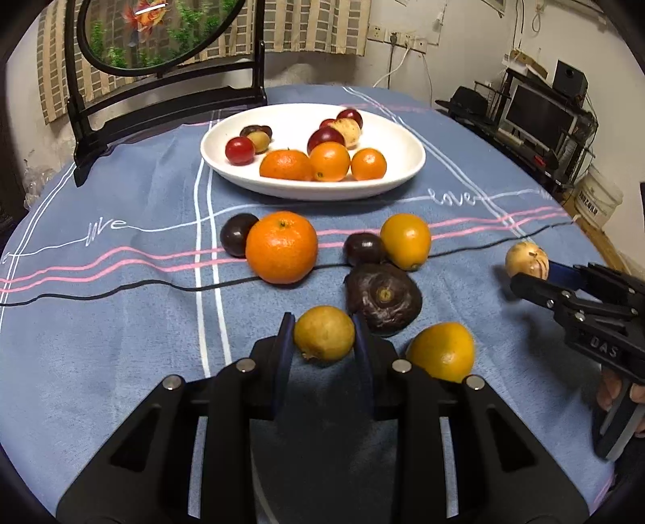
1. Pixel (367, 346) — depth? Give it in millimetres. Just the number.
91
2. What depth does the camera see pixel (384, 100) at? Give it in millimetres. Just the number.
451
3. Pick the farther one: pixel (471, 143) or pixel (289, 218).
pixel (471, 143)
